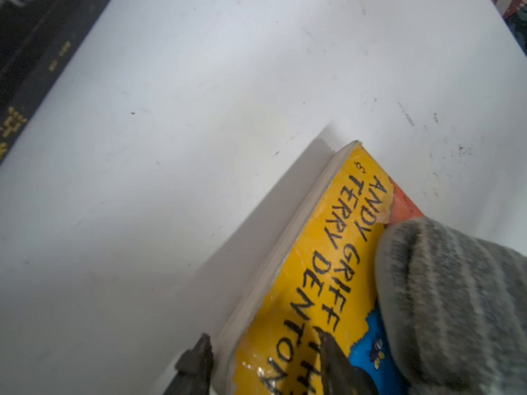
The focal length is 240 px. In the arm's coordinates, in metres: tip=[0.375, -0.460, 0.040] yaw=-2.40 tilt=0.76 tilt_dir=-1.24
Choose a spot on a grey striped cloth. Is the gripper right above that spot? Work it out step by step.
Grey striped cloth: at (478, 314)
Where the gripper would land: (264, 345)
Offset right in the picture: about 0.085 m
Offset up in the picture: about 0.009 m
Picture right, in the arm's axes = (cos(yaw), sin(yaw)) = (cos(-2.40), sin(-2.40)) = (-0.737, -0.675)
Picture up, in the arm's axes = (-sin(yaw), cos(yaw)) = (0.675, -0.737)
Move = offset right * picture right + offset up * picture up = 0.085 * (-0.737, -0.675) + 0.009 * (0.675, -0.737) = (-0.057, -0.064) m
Target = tip + move = (0.375, -0.460) + (-0.057, -0.064) = (0.318, -0.524) m
Length of the move = sqrt((-0.057)^2 + (-0.064)^2) = 0.086 m
Lined up (within 0.02 m)? 0.086 >= 0.02, so no
